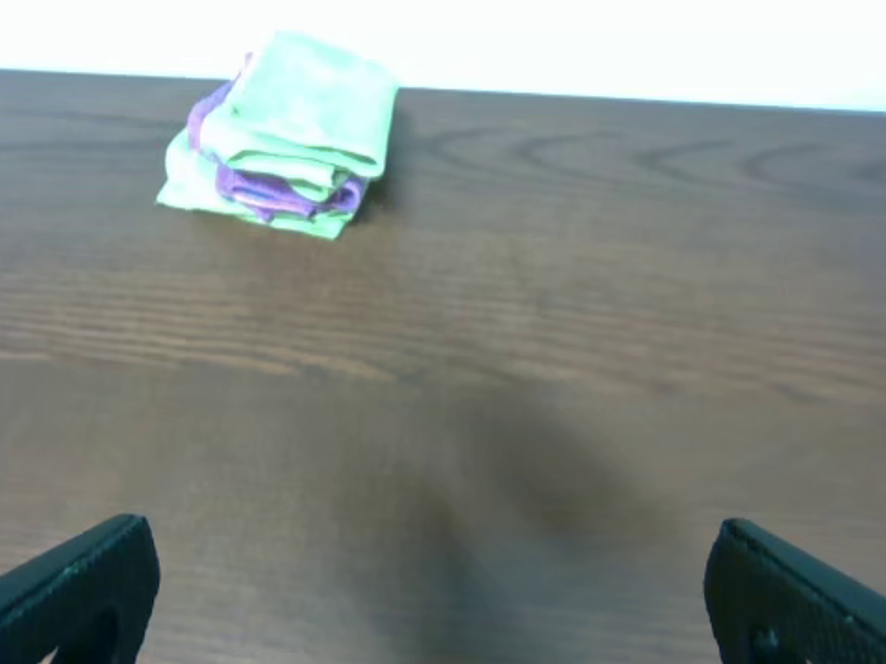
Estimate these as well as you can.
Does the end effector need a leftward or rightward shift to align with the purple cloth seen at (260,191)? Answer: left
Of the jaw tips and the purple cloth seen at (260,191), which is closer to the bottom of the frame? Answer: the jaw tips
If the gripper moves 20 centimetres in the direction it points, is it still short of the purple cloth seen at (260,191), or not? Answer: yep
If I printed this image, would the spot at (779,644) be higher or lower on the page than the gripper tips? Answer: lower
